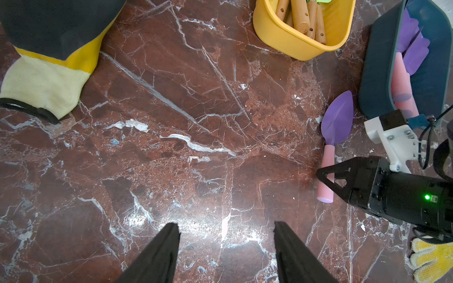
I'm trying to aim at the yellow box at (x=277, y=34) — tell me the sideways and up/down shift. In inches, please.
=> right: 3.3 in / up: 4.5 in
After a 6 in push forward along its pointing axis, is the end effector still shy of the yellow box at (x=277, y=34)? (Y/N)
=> Y
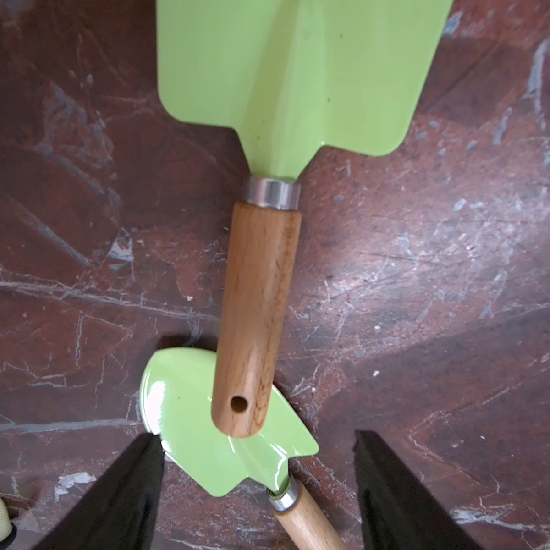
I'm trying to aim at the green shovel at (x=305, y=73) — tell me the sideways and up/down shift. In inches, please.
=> right: 0.5 in / up: 3.8 in
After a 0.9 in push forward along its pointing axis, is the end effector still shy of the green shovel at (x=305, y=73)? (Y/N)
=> Y
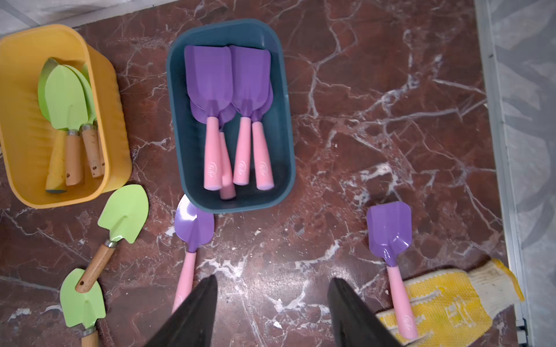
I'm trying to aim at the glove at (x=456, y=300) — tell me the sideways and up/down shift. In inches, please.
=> right: 11.9 in / down: 9.0 in
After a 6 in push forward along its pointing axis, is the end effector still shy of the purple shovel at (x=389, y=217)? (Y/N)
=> Y
